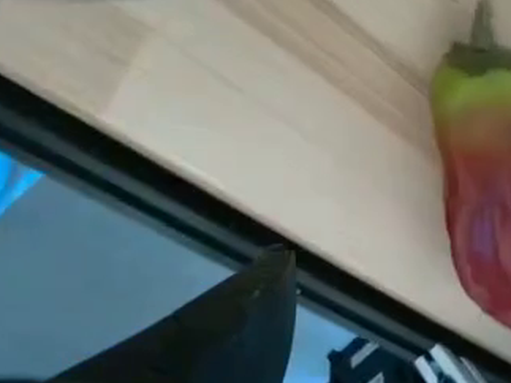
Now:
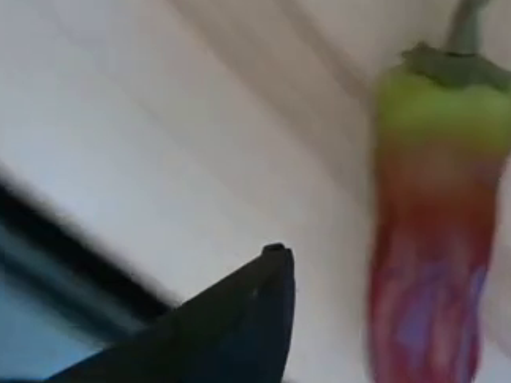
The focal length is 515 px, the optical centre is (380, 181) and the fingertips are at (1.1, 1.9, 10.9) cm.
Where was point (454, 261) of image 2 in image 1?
[502, 188]
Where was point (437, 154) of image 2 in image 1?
[476, 119]
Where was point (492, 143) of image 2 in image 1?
out of view
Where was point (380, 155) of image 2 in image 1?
[437, 125]
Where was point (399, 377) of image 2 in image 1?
[478, 275]
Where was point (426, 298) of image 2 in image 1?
[487, 215]
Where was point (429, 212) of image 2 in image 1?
[478, 158]
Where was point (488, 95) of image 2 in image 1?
[503, 75]
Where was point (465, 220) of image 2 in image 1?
[505, 159]
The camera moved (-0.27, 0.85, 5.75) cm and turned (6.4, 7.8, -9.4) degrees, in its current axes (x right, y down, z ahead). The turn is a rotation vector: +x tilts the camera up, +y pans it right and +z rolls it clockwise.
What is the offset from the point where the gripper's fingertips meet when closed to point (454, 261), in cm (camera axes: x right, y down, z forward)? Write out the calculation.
In image 1: (502, 188)
Lens distortion: small
Without the rotation = (502, 188) rotated by (-6.4, -7.8, 9.4) degrees = (423, 259)
Parallax in x = 423 − 454 = -31 px
Pixels from centre = 423 − 380 = 43 px
Depth = (focal length × move right − pixels from centre × move ahead) ÷ parallax = (515 × (-0.27) − 43 × 5.75) ÷ (-31) = (-139.05 − 247.25) ÷ (-31) = -386.3 ÷ (-31) = 12.5 cm
Right of the camera = (x − centre x) × depth ÷ focal length = (454 − 380) × 12.5 ÷ 515 = 1.8 cm
Down from the camera = (y − centre y) × depth ÷ focal length = (261 − 181) × 12.5 ÷ 515 = 1.9 cm
Offset = (right, down, depth) − fingertips = (1.8, 1.9, 12.5) − (1.1, 1.9, 10.9) = (0.7, 0.0, 1.6) cm
Between the fingers? maybe
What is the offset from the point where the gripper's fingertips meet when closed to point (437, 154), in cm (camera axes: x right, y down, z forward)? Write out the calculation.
In image 1: (476, 119)
Lens distortion: small
Without the rotation = (476, 119) rotated by (-6.4, -7.8, 9.4) degrees = (409, 188)
Parallax in y = 188 − 154 = 34 px
Pixels from centre = 188 − 181 = 7 px
Depth = (focal length × move down − pixels from centre × move ahead) ÷ parallax = (515 × 0.85 − 7 × 5.75) ÷ 34 = (437.75 − 40.25) ÷ 34 = 397.5 ÷ 34 = 11.7 cm
Right of the camera = (x − centre x) × depth ÷ focal length = (437 − 380) × 11.7 ÷ 515 = 1.3 cm
Down from the camera = (y − centre y) × depth ÷ focal length = (154 − 181) × 11.7 ÷ 515 = -0.6 cm
Offset = (right, down, depth) − fingertips = (1.3, -0.6, 11.7) − (1.1, 1.9, 10.9) = (0.2, -2.5, 0.8) cm
Between the fingers? no
